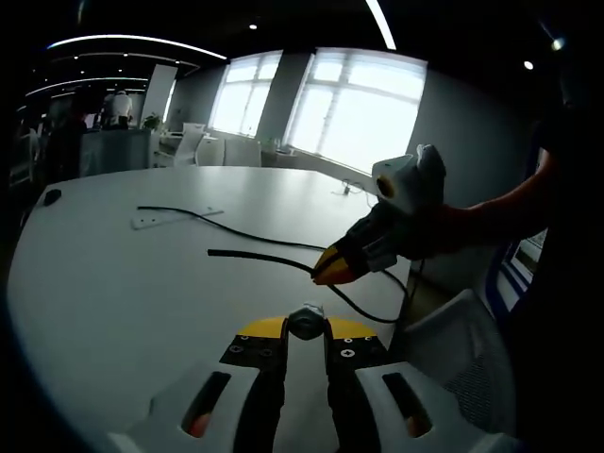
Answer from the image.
How much distance separates the camera from pixel <366, 166> in cm? Round it.
249 cm, roughly.

Guess how far pixel <315, 182> is from the lens. In cm, please. Round it.
Roughly 155 cm.

what is distance of pixel <320, 110> to the camera
In cm, please. Round it.
That's 267 cm.

I want the one farther from the camera, pixel <332, 86> or pixel <396, 282>.
Pixel <332, 86> is deeper.

Can you tell me whether pixel <190, 159> or pixel <220, 289> is closer to the camera?
Pixel <220, 289>, by the look of it.

Find the distance between pixel <396, 282> and pixel <366, 166>. In cm, please. Round it.
227 cm

